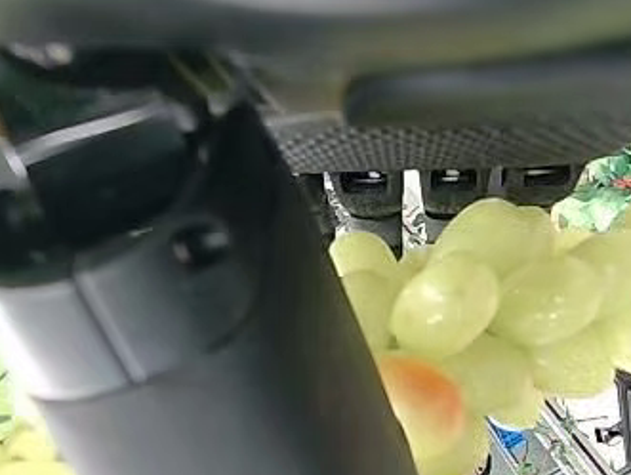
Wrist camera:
I want to know how far the surface at [490, 401] is from the surface at [71, 245]. (in centimetres) A rough figure will do. Number only.
8
I need to know which of the surface at [300, 285] and the surface at [490, 401] is farther from the camera.
surface at [490, 401]
What is the true 3D distance from the surface at [607, 123] to the surface at [475, 273] in centimetres? A rough figure will do. Number only.
5
How far into the scene is the surface at [607, 123], counting from the camera in centimetres? A rough figure will do. Number only.
7
closer one? the surface at [71, 245] / the surface at [475, 273]
surface at [71, 245]
Which one is farther, camera-wise: the surface at [313, 407] or the surface at [387, 372]?
surface at [387, 372]
how far is it the surface at [387, 372] to the surface at [300, 285]
(in centimetres) A rough figure will do. Number only.
5
